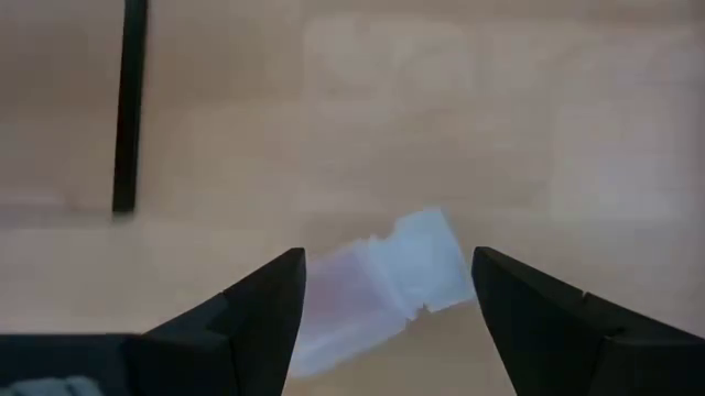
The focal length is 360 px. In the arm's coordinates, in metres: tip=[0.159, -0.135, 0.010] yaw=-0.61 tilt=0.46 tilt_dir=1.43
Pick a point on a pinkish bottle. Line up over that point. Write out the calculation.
Pinkish bottle: at (379, 288)
Going straight down, the gripper lands at: (396, 253)
Offset right in the picture ≈ -0.007 m
Offset up in the picture ≈ -0.013 m
Picture right, in the arm's axes = (cos(yaw), sin(yaw)) = (cos(-0.61), sin(-0.61)) = (0.820, -0.573)
Picture up, in the arm's axes = (-sin(yaw), cos(yaw)) = (0.573, 0.820)
Move = offset right × picture right + offset up × picture up = -0.007 × (0.820, -0.573) + (-0.013) × (0.573, 0.820) = (-0.013, -0.007) m
New position = tip + move = (0.159, -0.135) + (-0.013, -0.007) = (0.146, -0.142) m
Distance to move = √((-0.013)² + (-0.007)²) = 0.015 m
Lined up before the move (within 0.02 m)? 0.015 < 0.02, so yes
